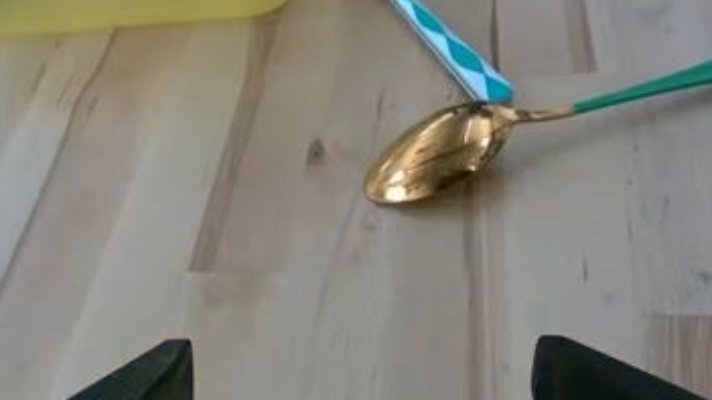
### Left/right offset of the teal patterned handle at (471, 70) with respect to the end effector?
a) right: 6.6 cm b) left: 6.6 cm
a

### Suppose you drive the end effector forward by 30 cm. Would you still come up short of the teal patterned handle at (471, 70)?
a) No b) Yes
a

